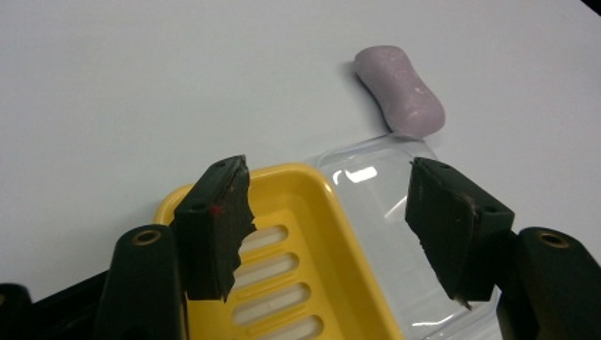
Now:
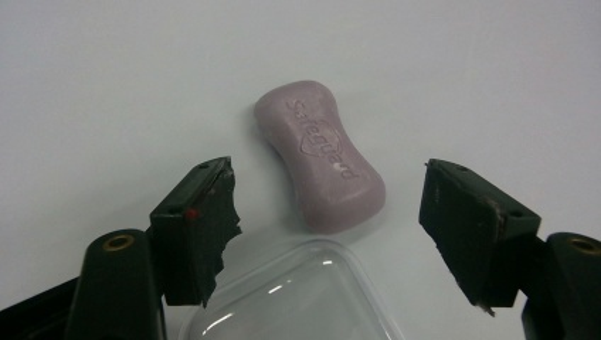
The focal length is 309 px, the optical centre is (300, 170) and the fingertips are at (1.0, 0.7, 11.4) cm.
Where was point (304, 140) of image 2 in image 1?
[395, 73]
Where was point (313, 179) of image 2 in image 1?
[402, 94]
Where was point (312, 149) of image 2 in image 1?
[400, 78]
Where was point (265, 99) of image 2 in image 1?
[365, 51]
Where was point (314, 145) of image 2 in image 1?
[401, 76]
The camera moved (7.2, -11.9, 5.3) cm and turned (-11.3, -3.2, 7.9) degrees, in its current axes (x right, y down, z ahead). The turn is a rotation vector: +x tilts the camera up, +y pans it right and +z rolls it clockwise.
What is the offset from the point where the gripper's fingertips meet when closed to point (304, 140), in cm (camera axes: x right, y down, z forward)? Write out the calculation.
Match in image 1: (395, 73)
Lens distortion: small
With the camera's turn undone = (395, 73) rotated by (11.3, 3.2, -7.9) degrees = (404, -17)
Parallax in y = -17 - 140 = -157 px
Pixels from centre = -17 - 170 = -187 px
Depth = (focal length · move down - pixels from centre · move ahead) / parallax = (309 · (-11.9) - (-187) · 5.3) / (-157) = (-3677.1 - (-991.1)) / (-157) = -2686 / (-157) = 17.1 cm
Right of the camera = (x - centre x) · depth / focal length = (304 - 300) · 17.1 / 309 = 0.2 cm
Down from the camera = (y - centre y) · depth / focal length = (140 - 170) · 17.1 / 309 = -1.7 cm
From the fingertips = (right, down, depth) - fingertips = (0.2, -1.7, 17.1) - (1.0, 0.7, 11.4) = (-0.8, -2.4, 5.7) cm
Is that point where the fingertips would close? no
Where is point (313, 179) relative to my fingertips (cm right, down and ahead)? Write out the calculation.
Match in image 1: (402, 94)
Lens distortion: small
With the camera's turn undone = (402, 94) rotated by (11.3, 3.2, -7.9) degrees = (413, 6)
Parallax in y = 6 - 179 = -173 px
Pixels from centre = 6 - 170 = -164 px
Depth = (focal length · move down - pixels from centre · move ahead) / parallax = (309 · (-11.9) - (-164) · 5.3) / (-173) = (-3677.1 - (-869.2)) / (-173) = -2807.9 / (-173) = 16.2 cm
Right of the camera = (x - centre x) · depth / focal length = (313 - 300) · 16.2 / 309 = 0.7 cm
Down from the camera = (y - centre y) · depth / focal length = (179 - 170) · 16.2 / 309 = 0.5 cm
From the fingertips = (right, down, depth) - fingertips = (0.7, 0.5, 16.2) - (1.0, 0.7, 11.4) = (-0.3, -0.2, 4.8) cm
Is that point where the fingertips would close? no
